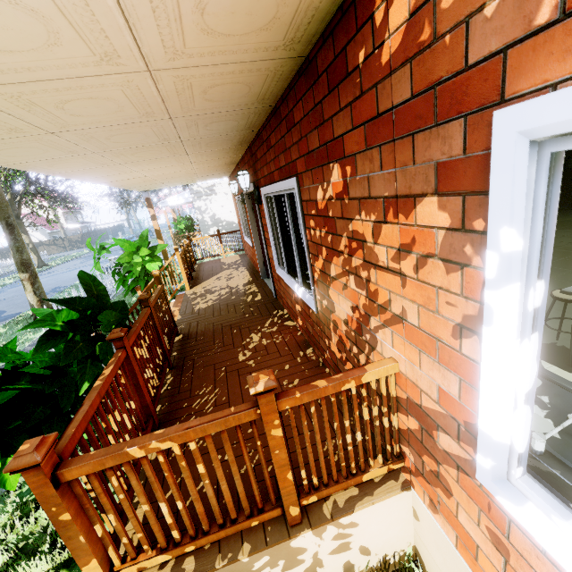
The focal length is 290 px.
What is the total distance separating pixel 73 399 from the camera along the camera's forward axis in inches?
118

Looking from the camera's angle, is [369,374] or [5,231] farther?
[5,231]

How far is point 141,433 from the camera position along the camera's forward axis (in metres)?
2.50

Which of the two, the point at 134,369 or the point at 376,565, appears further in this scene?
the point at 134,369

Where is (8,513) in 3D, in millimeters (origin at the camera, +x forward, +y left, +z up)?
(3146, 3053, -2502)

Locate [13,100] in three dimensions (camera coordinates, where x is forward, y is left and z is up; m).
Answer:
(1.76, 1.68, 1.14)

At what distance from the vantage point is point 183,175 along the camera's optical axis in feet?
23.8

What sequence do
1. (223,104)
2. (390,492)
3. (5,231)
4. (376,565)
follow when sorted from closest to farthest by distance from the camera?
(390,492) < (376,565) < (223,104) < (5,231)

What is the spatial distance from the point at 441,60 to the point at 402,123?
0.26 m

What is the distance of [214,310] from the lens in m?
5.73

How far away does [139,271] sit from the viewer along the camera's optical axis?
7562 mm

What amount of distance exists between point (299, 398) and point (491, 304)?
1038 millimetres

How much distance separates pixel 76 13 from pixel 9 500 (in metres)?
4.72

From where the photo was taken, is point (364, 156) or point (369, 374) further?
point (369, 374)

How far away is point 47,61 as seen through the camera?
143cm

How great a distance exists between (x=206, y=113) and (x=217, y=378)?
9.40 ft

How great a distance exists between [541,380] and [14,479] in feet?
14.0

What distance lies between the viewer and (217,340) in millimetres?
4438

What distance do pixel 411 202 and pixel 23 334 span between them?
40.4 feet

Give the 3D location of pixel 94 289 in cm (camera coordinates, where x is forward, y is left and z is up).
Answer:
(306, 205, -3)

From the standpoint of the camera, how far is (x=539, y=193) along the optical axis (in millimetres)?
765

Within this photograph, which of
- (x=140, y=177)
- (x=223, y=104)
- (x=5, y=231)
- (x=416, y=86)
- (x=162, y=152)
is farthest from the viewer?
(x=5, y=231)

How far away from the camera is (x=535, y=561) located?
1.06 metres
